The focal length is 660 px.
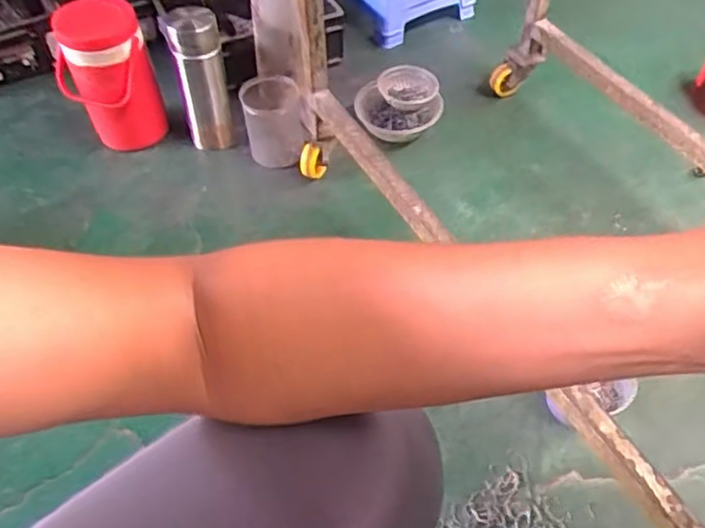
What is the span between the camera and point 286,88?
47.98 inches

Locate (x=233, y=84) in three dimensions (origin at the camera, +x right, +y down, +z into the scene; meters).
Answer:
(-0.242, -0.368, 1.364)

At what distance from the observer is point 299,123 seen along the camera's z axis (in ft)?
3.913

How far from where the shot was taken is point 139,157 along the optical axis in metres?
1.240

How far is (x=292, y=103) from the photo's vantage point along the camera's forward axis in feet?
3.940

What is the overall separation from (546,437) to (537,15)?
0.821 m

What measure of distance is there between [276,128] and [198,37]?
213mm

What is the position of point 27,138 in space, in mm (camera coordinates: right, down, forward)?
(-600, -234, 1265)

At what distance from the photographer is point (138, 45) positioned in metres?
1.122

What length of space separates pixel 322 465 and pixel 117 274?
133mm

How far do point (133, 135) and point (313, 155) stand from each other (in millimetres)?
339

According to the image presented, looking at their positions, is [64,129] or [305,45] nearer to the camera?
[305,45]

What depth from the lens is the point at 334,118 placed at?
1.050 metres

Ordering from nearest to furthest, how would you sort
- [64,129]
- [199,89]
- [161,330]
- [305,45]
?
[161,330], [305,45], [199,89], [64,129]

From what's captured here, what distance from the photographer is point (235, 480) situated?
0.338 meters

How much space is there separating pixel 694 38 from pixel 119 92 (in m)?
1.386

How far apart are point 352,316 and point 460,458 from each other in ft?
2.140

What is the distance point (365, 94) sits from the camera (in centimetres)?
129.7

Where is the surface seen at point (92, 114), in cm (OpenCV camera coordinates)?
(-46.5, -26.9, 121.6)

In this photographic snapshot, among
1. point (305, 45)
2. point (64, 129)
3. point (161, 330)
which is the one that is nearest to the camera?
point (161, 330)

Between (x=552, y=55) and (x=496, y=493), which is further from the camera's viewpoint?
(x=552, y=55)

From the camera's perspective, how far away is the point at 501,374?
0.248 metres

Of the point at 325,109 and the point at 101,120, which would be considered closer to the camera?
the point at 325,109
